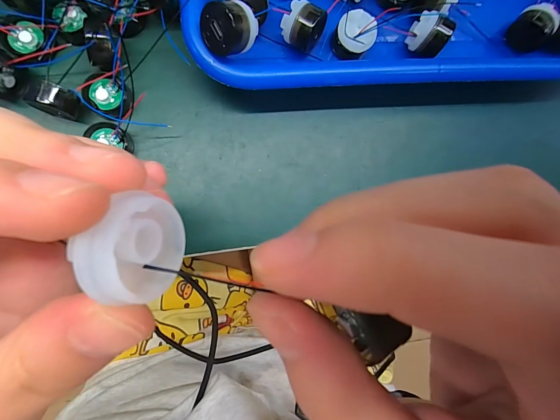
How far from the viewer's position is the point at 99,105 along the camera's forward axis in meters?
0.159

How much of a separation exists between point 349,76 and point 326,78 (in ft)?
0.038

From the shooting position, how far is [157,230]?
6.0cm

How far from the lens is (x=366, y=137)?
18.5 cm

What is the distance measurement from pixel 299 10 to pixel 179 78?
0.072 meters

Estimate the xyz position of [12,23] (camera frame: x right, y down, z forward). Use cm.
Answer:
(-12.9, -9.1, 15.2)

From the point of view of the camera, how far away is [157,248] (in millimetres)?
61

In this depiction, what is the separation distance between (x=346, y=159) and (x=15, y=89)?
17.3 centimetres

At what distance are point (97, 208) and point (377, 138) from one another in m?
0.168

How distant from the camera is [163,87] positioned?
17.0cm

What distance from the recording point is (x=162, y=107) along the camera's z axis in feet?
0.555

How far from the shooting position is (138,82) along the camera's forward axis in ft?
0.550

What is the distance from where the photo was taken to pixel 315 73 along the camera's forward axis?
6.07 inches

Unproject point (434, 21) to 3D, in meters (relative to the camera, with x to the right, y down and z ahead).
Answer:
(0.082, -0.100, 0.166)

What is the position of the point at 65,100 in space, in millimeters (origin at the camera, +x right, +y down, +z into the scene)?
(-103, -53, 152)

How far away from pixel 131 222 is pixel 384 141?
6.51 inches

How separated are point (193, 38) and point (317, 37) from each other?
67 mm

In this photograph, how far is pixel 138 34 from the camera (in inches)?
6.64
